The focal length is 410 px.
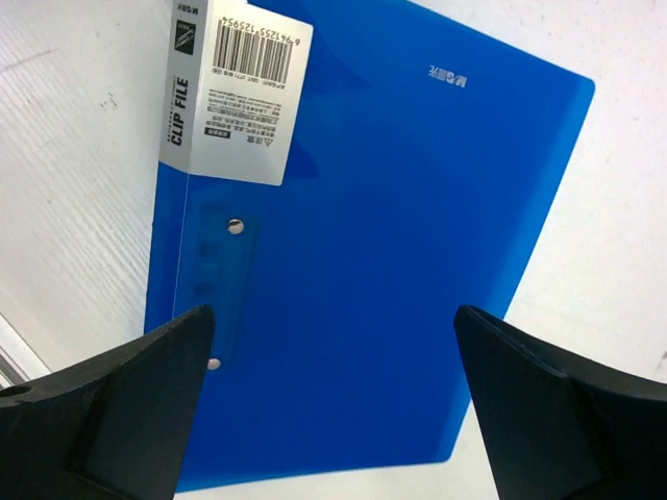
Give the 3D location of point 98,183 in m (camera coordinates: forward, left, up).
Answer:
(0.236, 0.139, 0.040)

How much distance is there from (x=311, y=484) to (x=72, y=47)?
1.078ft

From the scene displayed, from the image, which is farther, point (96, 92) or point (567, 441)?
point (96, 92)

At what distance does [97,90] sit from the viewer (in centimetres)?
22.8

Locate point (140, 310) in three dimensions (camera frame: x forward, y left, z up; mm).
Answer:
(254, 124, -36)

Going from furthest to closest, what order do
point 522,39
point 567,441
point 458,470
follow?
point 458,470, point 522,39, point 567,441

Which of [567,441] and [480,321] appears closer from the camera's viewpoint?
[567,441]

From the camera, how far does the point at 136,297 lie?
25.2cm

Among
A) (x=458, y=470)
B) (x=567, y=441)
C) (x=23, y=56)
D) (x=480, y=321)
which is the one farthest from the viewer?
(x=458, y=470)

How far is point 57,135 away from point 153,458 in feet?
0.668

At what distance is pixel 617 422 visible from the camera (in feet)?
0.211

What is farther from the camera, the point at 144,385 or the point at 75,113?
the point at 75,113

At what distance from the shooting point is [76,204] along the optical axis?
0.769ft

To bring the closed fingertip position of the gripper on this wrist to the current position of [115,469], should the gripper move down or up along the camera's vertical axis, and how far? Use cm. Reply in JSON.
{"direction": "down", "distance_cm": 2.1}

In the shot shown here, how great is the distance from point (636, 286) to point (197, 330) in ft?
1.352

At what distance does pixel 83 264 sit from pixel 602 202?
0.400 metres

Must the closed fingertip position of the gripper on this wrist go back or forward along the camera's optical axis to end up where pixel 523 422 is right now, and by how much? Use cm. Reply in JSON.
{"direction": "back", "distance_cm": 5.2}

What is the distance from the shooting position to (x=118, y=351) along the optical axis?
100mm

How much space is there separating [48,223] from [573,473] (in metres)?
0.268

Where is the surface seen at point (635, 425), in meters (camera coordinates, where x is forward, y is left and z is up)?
(0.061, -0.044, -0.026)

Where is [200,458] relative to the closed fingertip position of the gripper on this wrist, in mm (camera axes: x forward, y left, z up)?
(113, 87, -110)

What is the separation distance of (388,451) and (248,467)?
105mm

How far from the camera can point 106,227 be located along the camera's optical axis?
241mm

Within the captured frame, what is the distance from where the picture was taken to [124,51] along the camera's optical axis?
22.8cm

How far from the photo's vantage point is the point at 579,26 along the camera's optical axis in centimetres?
31.6

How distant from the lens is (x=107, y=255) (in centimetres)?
24.4

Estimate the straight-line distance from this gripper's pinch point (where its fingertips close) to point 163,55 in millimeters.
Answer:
189
